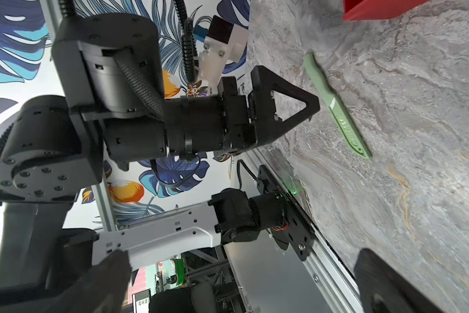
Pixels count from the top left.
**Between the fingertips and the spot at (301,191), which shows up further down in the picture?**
The fingertips are further down in the picture.

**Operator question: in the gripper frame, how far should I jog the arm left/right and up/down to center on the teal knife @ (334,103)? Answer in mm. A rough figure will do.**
It's 122mm right and 25mm down.

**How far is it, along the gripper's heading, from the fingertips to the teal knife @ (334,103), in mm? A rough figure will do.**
241mm in the pointing direction.

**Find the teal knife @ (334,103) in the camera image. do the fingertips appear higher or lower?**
The fingertips are lower in the camera image.

